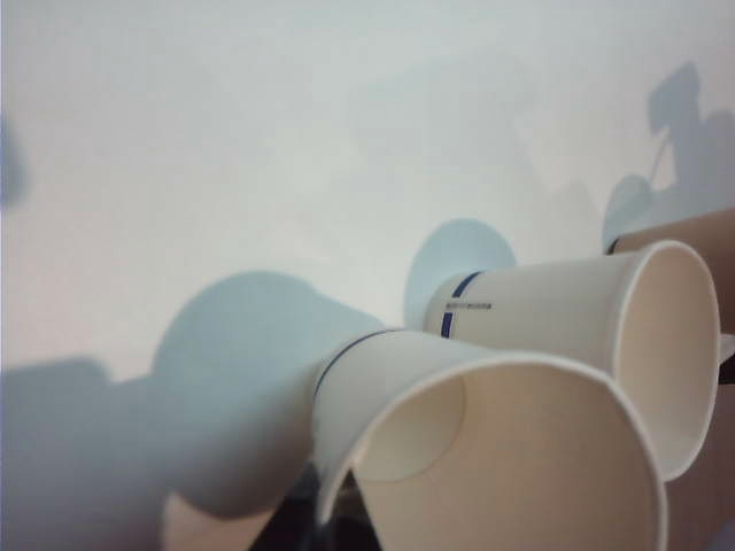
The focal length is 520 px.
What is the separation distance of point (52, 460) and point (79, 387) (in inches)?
0.77

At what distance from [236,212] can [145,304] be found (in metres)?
0.038

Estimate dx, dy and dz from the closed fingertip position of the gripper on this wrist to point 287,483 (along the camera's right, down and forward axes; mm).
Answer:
(-21, 33, 83)

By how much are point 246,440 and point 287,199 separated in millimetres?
80

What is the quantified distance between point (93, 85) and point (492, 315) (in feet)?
0.458

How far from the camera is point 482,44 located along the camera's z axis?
229 millimetres

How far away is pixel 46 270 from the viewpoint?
5.25 inches

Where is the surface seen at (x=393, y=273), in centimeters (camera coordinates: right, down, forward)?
(0.6, -0.1, 20.3)

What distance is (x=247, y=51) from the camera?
0.164 metres

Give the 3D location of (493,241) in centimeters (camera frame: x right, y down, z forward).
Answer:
(5.3, -1.6, 23.8)

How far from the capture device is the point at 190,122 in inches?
6.05

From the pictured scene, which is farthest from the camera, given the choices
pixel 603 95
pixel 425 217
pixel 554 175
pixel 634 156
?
pixel 634 156

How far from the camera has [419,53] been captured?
0.207m

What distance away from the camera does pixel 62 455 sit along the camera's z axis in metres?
0.137

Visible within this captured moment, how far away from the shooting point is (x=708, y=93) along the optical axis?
375 mm

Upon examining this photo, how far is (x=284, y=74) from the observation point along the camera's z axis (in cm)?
17.1

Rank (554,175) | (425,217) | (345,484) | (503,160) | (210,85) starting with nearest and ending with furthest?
1. (345,484)
2. (210,85)
3. (425,217)
4. (503,160)
5. (554,175)

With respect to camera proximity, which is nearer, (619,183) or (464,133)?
(464,133)

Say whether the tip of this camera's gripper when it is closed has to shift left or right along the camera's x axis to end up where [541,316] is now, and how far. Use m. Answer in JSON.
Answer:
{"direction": "right", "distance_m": 0.061}

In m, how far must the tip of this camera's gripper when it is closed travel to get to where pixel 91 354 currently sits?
0.083

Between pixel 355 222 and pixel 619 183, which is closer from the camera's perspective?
pixel 355 222

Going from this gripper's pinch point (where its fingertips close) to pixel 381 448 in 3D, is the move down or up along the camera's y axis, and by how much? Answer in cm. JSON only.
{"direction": "down", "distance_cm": 2.3}

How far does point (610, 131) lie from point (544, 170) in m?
0.067

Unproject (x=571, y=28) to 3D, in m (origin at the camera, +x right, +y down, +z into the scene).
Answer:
(0.099, -0.128, 0.269)

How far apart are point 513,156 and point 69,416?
0.203 metres

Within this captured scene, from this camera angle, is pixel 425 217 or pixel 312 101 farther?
pixel 425 217

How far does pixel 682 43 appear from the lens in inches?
13.70
